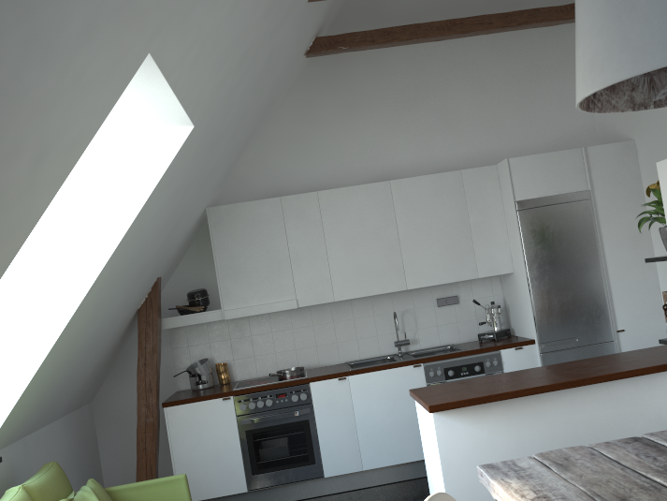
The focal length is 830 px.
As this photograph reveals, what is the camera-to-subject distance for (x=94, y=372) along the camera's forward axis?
6.30 metres

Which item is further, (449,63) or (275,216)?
(449,63)

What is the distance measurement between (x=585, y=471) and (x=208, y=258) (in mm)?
4724

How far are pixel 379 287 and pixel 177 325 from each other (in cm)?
164

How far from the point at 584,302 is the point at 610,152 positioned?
4.04 ft

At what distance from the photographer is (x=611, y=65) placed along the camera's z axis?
2017 millimetres

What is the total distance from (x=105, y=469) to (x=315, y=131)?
3357mm

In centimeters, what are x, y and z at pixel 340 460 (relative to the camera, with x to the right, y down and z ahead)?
(6, 161, 635)

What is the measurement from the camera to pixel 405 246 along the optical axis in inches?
266

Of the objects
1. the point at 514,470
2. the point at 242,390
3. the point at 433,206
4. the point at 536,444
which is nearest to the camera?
the point at 514,470

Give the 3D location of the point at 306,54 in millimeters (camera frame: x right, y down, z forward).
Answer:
(-220, -1603, 6831)

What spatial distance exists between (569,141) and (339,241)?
2326mm

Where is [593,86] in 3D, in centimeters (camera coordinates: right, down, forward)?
(66, -42, 208)

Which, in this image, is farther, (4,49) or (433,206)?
(433,206)

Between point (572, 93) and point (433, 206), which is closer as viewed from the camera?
point (433, 206)

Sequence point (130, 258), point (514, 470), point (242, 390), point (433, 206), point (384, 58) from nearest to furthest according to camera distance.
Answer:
point (514, 470), point (130, 258), point (242, 390), point (433, 206), point (384, 58)

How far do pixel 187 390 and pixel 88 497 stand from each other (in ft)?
7.87

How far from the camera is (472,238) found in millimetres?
6778

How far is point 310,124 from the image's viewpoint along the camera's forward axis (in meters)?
7.23

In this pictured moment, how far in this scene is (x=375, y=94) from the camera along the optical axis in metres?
7.27

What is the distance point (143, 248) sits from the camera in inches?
211

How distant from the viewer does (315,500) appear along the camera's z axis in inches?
248

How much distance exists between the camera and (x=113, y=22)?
110 inches
